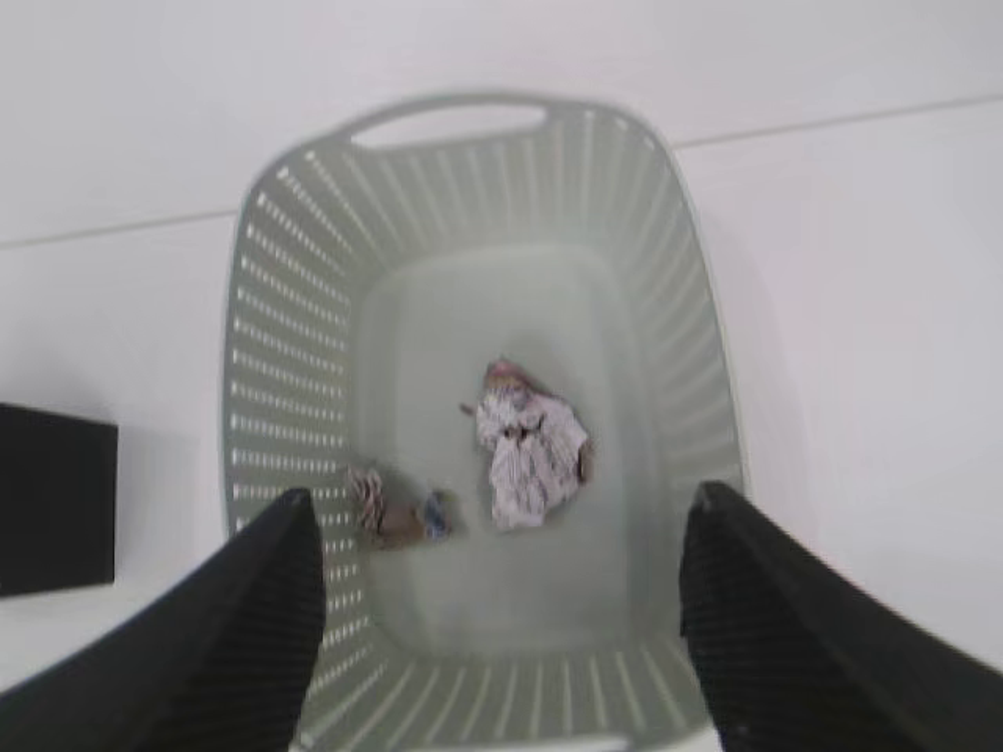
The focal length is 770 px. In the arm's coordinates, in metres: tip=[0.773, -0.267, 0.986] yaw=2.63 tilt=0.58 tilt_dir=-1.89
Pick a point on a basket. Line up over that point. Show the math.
Basket: pixel (398, 265)
Going straight down, the gripper lands at: (548, 476)
Error right in the image: about -0.064 m
Error up in the image: about 0.092 m
Image right, in the arm's axes = (cos(yaw), sin(yaw)) = (cos(2.63), sin(2.63)) = (-0.872, 0.490)
Image up, in the arm's axes = (-sin(yaw), cos(yaw)) = (-0.490, -0.872)
Move = error right * image right + error up * image up = -0.064 * (-0.872, 0.490) + 0.092 * (-0.490, -0.872) = (0.011, -0.112) m
Target = tip + move = (0.773, -0.267) + (0.011, -0.112) = (0.784, -0.379) m
Length of the move = sqrt(0.011^2 + (-0.112)^2) = 0.113 m
Lined up before moving (within 0.02 m)? 0.113 >= 0.02, so no
